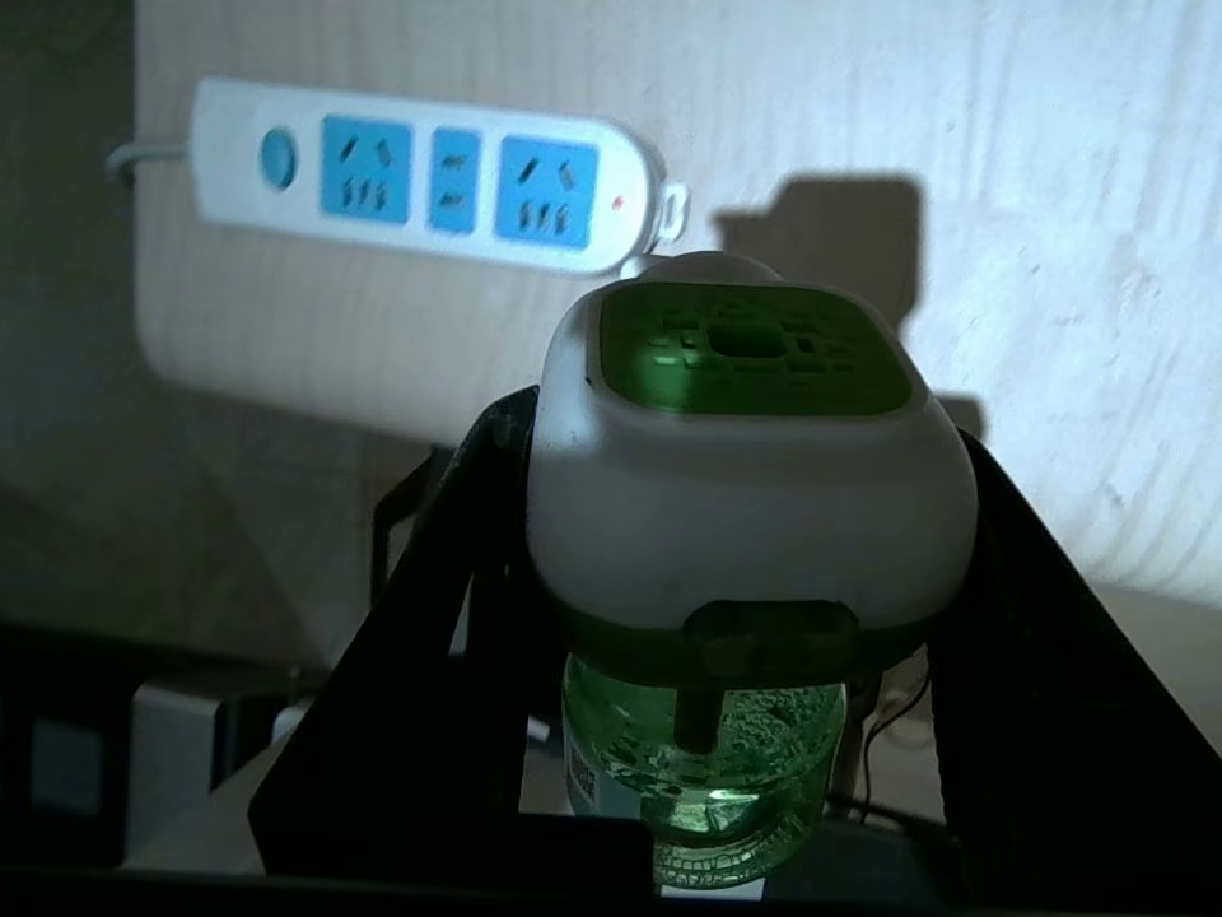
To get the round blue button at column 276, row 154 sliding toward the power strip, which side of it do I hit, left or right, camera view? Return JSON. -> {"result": "left"}
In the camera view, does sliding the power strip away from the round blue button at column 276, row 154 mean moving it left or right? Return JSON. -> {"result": "right"}
